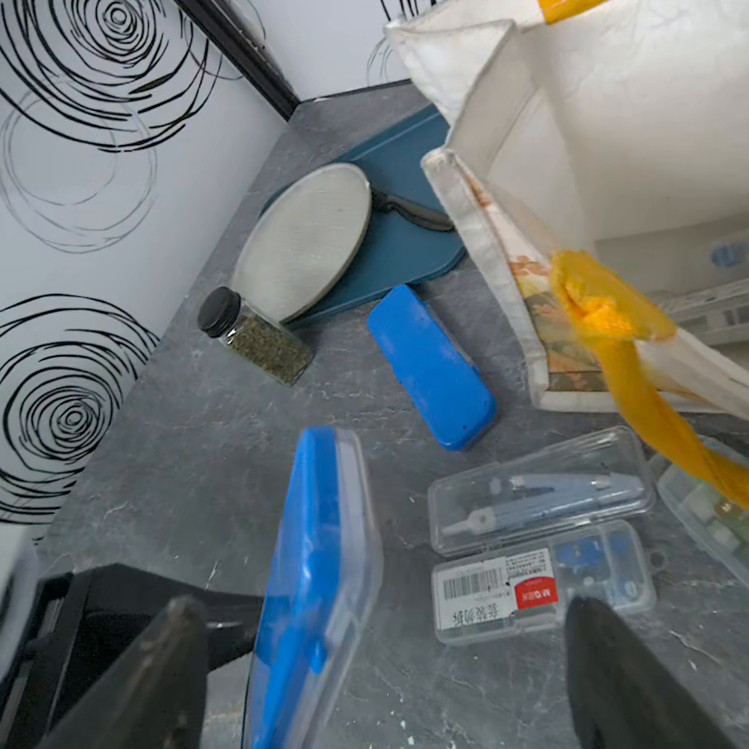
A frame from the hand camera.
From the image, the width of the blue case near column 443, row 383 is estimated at 5.2 centimeters.
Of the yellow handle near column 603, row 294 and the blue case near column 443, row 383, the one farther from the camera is the blue case.
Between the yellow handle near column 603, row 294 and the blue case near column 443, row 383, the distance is 26.4 centimeters.
